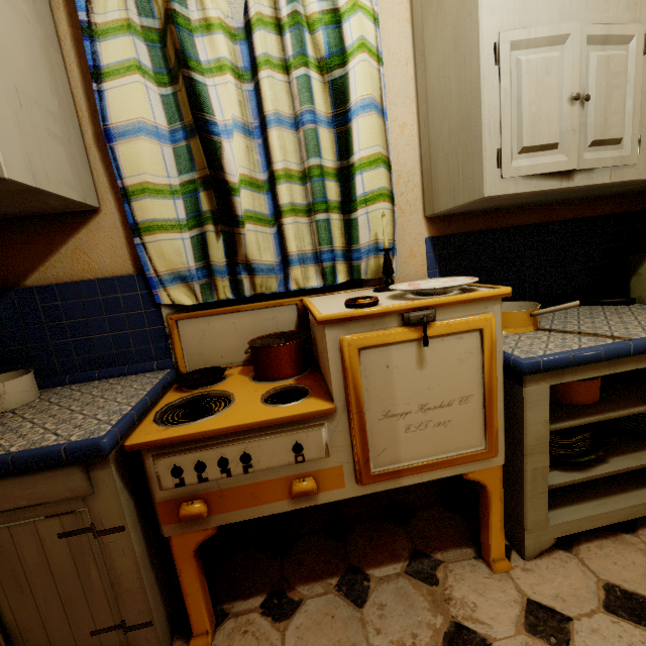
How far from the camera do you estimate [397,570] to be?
1.26 metres

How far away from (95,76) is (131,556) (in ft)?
5.56

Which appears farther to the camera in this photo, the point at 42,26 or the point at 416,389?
the point at 42,26

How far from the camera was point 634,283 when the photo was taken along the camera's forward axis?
1.58 meters

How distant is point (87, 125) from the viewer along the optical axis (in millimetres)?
1325

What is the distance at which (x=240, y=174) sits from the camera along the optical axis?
1.32 meters

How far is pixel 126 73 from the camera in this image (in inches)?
49.0

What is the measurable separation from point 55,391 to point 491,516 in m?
1.81

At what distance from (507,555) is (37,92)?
7.80 feet

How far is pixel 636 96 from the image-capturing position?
112 cm

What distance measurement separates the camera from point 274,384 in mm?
1240

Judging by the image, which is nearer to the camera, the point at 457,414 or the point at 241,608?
the point at 457,414

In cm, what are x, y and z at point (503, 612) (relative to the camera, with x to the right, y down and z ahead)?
(60, 96, 107)

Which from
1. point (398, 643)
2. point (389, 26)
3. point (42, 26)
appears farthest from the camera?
point (389, 26)

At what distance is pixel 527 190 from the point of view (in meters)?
1.14

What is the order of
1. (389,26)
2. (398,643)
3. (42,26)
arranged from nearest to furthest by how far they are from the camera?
(398,643) → (42,26) → (389,26)

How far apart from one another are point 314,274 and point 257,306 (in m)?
0.30

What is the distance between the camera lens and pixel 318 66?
1367mm

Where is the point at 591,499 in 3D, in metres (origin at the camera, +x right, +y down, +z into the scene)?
(1.09, 0.71, 1.31)

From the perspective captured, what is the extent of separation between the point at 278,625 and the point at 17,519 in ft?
2.91

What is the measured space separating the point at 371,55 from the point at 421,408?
141cm

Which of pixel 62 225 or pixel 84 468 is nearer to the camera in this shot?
pixel 84 468

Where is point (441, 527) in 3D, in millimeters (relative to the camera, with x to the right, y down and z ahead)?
(523, 902, 1425)
